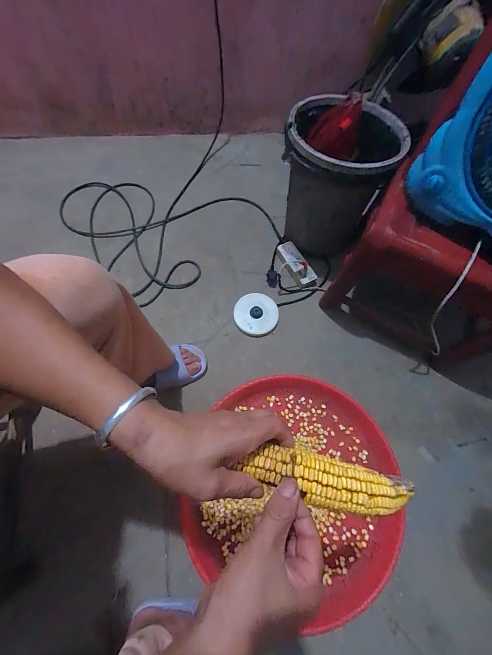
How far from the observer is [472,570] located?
1.927ft

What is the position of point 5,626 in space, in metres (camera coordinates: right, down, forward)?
(-0.442, 0.550, 0.504)

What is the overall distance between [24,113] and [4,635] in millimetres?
1418

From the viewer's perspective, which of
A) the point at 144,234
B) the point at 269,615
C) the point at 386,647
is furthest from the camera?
the point at 144,234

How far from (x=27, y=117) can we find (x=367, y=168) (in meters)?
1.163

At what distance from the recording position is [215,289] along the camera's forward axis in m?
0.818

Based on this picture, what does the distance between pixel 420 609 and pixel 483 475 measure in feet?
1.062

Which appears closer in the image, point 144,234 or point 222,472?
point 222,472

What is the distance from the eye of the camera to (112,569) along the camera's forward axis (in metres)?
0.577

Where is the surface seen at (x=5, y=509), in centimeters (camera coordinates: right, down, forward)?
(-51.0, 38.6, 58.4)

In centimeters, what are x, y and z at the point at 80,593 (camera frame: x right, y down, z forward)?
(-33.2, 53.3, 55.1)

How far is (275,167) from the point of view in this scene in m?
0.982

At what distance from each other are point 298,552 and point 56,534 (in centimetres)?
61.5

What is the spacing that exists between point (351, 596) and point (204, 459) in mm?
572

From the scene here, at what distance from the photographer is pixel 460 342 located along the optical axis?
65.6cm

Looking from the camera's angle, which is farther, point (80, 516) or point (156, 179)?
point (156, 179)

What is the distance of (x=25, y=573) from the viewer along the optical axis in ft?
1.782

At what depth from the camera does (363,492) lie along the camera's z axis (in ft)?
0.834

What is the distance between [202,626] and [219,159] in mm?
1195

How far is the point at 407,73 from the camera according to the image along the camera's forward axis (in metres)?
0.803

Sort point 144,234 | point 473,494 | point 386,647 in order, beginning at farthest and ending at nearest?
point 144,234, point 473,494, point 386,647

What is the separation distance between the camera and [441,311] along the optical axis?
59.1 centimetres

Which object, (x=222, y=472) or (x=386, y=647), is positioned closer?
(x=222, y=472)
